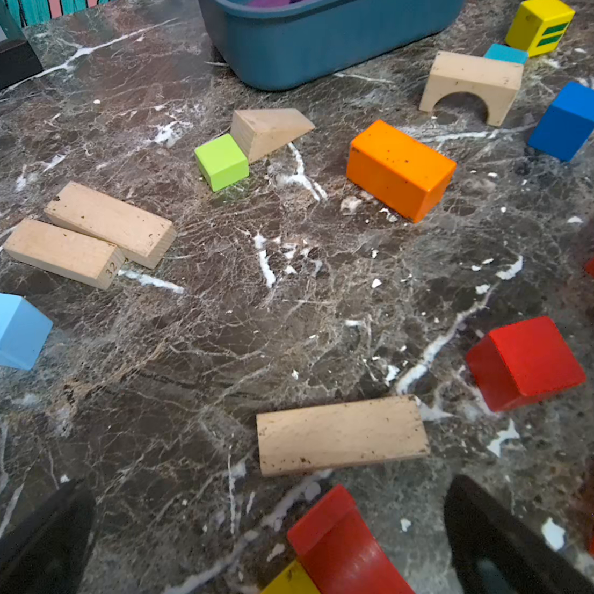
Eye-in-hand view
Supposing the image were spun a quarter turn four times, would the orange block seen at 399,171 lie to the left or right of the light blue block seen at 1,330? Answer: right
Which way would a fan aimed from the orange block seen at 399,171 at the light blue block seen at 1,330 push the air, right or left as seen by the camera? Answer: left
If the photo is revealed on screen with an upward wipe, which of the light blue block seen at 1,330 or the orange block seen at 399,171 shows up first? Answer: the light blue block
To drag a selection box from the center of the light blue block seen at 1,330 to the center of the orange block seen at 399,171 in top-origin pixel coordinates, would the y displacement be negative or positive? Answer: negative
